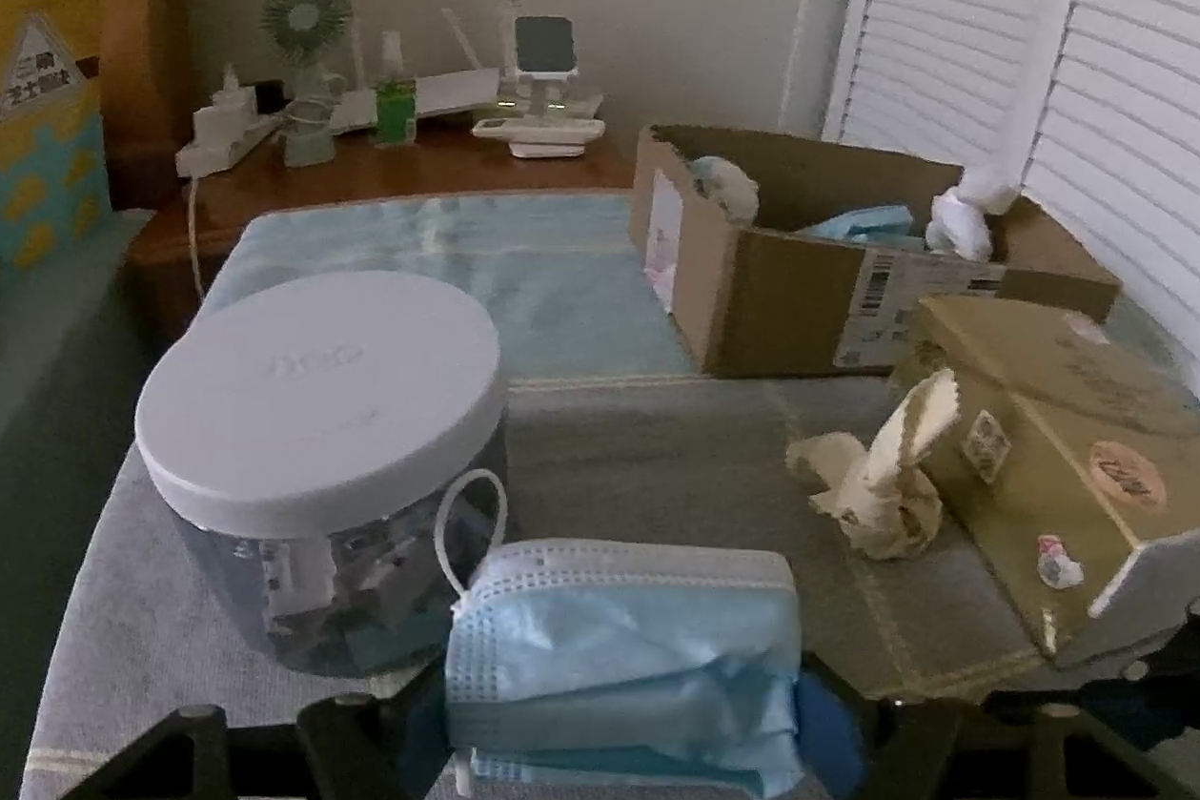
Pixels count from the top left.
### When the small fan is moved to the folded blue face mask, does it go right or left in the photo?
Right

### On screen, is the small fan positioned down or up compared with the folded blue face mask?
Up

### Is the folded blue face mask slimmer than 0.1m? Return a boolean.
True

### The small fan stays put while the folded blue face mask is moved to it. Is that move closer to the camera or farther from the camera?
Farther

